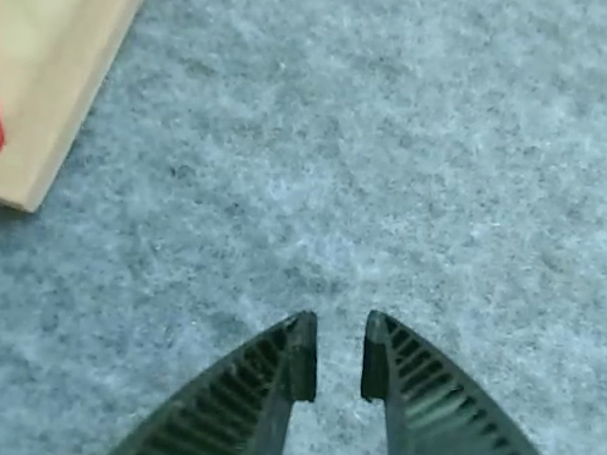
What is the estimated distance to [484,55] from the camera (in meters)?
0.166

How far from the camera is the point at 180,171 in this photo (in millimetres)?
150

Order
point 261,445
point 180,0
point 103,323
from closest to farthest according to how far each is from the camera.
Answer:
point 261,445, point 103,323, point 180,0

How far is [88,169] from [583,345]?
0.467 ft

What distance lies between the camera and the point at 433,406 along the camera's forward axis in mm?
90

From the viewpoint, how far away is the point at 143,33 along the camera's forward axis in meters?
0.157

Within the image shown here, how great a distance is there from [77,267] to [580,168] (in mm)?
144

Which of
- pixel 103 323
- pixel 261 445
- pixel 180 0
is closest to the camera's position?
pixel 261 445

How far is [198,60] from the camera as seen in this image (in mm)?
157

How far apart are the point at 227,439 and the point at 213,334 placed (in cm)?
5.5

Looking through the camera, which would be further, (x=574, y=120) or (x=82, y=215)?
(x=574, y=120)

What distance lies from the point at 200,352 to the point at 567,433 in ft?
0.330

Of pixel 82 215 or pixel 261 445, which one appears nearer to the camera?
pixel 261 445

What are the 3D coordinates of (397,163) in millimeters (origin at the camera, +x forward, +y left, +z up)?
(156, -27, 18)

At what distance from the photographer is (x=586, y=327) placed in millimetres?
152

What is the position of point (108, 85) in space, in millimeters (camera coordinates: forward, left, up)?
(153, 52, 38)

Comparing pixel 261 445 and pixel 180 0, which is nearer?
pixel 261 445

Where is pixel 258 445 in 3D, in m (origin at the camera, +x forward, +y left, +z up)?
(0.089, 0.007, -0.035)

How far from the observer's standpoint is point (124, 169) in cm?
14.8

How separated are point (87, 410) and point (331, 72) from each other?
0.108 meters

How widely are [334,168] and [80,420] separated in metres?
0.089

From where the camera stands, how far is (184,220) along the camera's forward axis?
14.7 cm

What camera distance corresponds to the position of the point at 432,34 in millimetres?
166
